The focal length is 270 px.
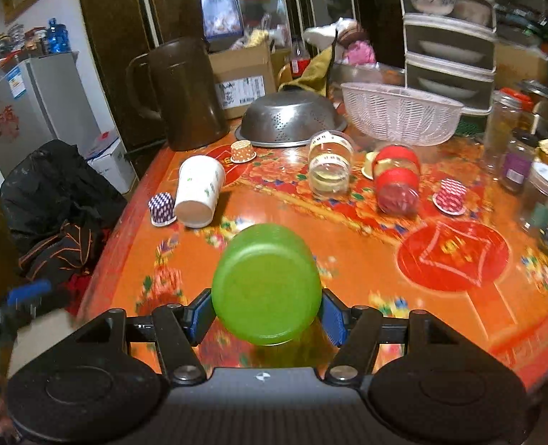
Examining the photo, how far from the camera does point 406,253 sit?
275mm

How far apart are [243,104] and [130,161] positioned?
0.859 meters

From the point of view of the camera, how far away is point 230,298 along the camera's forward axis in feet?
0.370

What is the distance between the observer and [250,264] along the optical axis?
4.41 inches

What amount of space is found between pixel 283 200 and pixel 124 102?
110.4cm

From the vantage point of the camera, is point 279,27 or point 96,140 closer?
point 279,27

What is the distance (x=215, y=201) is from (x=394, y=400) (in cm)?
32.9

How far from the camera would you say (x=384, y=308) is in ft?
0.755

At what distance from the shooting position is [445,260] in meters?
0.256

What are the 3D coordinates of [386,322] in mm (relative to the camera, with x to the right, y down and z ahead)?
(42, 37, 88)

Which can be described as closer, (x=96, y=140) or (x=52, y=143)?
(x=52, y=143)

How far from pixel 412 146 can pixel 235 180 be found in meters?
0.339

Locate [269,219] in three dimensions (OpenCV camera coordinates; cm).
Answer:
(-0.5, -0.4, 35.1)

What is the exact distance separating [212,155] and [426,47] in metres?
0.566

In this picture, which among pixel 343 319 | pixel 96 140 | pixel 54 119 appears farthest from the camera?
pixel 96 140

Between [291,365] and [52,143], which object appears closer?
[291,365]

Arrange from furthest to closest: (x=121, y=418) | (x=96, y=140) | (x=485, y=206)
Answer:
(x=96, y=140) > (x=485, y=206) > (x=121, y=418)

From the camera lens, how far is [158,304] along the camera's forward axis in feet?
0.885

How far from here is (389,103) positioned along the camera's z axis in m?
0.369

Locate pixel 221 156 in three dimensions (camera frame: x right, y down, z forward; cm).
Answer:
(-10.6, -13.7, 53.0)

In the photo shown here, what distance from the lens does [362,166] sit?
42.3 cm

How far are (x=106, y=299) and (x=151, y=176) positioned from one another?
0.314m

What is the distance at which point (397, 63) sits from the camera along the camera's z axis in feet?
3.497
